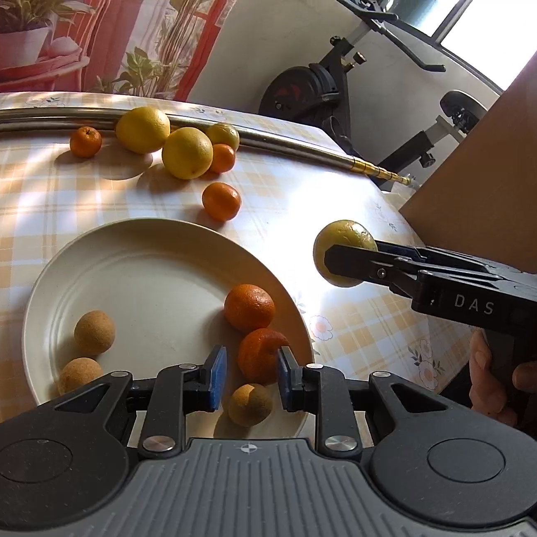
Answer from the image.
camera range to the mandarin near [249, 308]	21.5 cm
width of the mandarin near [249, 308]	3.6 cm
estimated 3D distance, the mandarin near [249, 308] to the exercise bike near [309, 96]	123.0 cm
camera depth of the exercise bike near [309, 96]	112.2 cm
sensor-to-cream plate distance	22.5 cm
